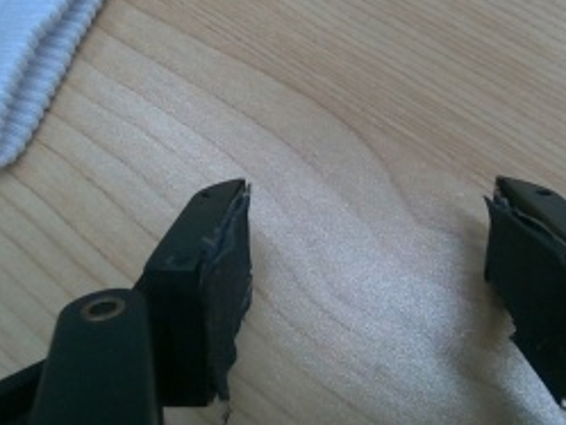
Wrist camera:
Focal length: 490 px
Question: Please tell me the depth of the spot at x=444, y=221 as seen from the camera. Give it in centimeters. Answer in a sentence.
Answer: The camera sees the spot at x=444, y=221 at a depth of 11.4 cm.

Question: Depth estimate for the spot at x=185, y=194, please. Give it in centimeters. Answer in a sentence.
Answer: The estimated depth of the spot at x=185, y=194 from the camera is 12.4 cm.

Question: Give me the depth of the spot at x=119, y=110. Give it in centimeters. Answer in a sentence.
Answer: Looking through the camera, the spot at x=119, y=110 is about 13.4 cm away.

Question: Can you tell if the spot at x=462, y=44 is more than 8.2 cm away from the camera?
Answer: yes

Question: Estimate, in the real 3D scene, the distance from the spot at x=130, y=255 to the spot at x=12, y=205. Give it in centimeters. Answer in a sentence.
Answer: As the crow flies, the spot at x=130, y=255 to the spot at x=12, y=205 is 3.4 cm.

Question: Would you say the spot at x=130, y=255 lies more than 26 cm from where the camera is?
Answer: no

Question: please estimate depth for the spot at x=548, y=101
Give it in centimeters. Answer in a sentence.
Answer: The range from the camera to the spot at x=548, y=101 is 12.3 cm.

